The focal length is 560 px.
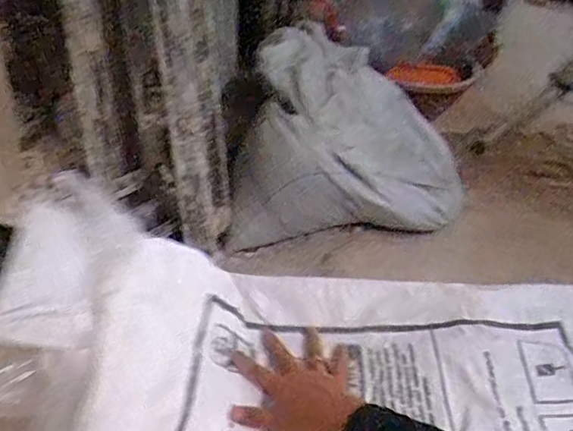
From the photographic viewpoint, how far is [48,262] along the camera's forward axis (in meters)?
0.485

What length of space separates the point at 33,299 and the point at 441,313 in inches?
16.82

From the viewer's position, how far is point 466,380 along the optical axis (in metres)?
0.564

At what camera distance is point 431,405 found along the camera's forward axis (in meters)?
0.557

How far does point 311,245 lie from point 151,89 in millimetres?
382

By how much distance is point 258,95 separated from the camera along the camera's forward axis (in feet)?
3.380

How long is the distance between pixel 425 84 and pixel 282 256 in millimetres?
736

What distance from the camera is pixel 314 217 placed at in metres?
0.986

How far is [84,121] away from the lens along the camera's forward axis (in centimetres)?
104.0

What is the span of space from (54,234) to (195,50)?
0.499 metres

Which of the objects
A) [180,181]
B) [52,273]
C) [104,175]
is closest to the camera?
[52,273]

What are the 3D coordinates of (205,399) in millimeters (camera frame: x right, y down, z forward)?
(-80, 183, 557)

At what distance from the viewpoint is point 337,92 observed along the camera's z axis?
1.099m

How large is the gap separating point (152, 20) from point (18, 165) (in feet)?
1.533

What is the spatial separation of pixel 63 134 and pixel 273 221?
0.555 meters

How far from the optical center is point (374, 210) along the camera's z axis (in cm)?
95.8

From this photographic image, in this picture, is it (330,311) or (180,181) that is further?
(180,181)

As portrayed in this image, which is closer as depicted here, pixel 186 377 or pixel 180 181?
pixel 186 377

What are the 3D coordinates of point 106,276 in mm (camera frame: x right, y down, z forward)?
(-166, 56, 517)

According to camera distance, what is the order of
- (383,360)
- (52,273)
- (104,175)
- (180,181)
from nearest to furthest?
1. (52,273)
2. (383,360)
3. (180,181)
4. (104,175)

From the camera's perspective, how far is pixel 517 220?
1058 millimetres

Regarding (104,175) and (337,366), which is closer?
(337,366)

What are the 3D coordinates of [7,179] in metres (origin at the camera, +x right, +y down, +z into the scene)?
(-0.528, -0.068, 1.057)
